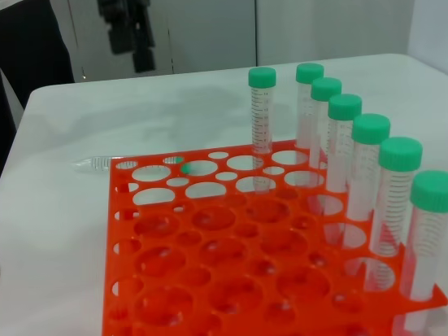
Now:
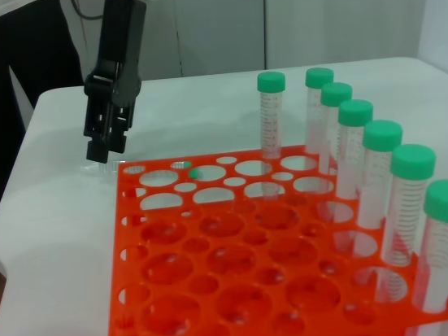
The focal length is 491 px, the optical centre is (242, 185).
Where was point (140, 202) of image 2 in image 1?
[133, 196]
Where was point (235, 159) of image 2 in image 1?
[227, 154]
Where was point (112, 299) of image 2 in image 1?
[106, 292]
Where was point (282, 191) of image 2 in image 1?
[273, 185]
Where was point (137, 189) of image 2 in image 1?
[130, 184]
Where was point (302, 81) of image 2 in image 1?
[293, 77]
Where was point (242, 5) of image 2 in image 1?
[233, 2]
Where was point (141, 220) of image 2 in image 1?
[134, 214]
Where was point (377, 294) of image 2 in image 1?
[366, 284]
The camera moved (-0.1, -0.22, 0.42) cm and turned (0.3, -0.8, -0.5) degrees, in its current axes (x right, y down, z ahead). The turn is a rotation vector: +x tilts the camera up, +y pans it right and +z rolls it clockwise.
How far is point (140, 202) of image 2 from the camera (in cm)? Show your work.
Same point in image 1: (133, 196)
Lens distortion: small
Without the rotation = (133, 196) rotated by (-0.3, 0.8, 0.5) degrees = (140, 198)
Disparity in y = 198 - 202 = -4 px, too small to triangulate
Estimated depth ≈ 33.2 cm
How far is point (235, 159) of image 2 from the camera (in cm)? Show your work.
Same point in image 1: (227, 154)
Lens distortion: small
Without the rotation = (227, 154) rotated by (-0.3, 0.8, 0.5) degrees = (234, 156)
Disparity in y = 156 - 159 = -3 px, too small to triangulate
Estimated depth ≈ 38.6 cm
